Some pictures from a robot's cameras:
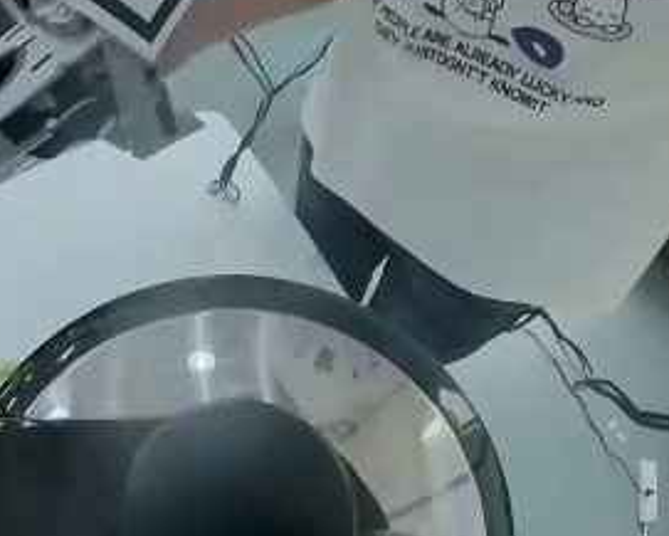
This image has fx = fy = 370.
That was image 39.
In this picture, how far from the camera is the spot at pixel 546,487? 1100 mm.
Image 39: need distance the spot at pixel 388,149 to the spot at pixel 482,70 96 mm.
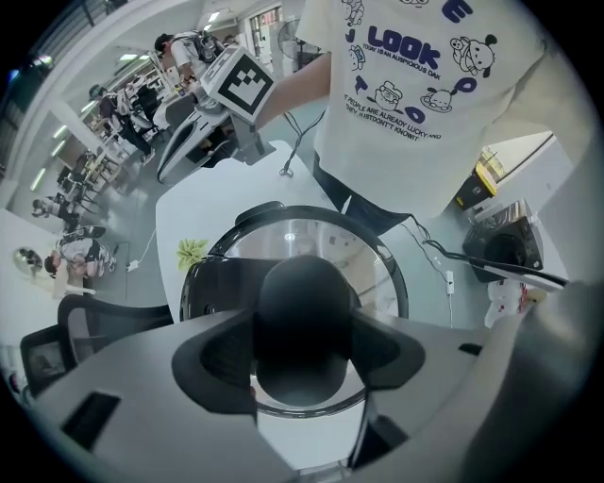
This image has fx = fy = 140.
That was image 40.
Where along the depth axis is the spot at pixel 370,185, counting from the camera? 274 mm.
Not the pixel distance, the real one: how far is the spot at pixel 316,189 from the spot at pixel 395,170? 226 mm.
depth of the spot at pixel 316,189 406 mm.
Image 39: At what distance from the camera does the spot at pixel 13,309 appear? 334 mm.
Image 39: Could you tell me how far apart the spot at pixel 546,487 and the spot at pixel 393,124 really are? 1326 mm.
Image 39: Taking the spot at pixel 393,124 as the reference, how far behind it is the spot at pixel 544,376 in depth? 977 mm.
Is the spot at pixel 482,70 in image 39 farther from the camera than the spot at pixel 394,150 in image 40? Yes.
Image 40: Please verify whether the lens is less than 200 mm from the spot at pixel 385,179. No.
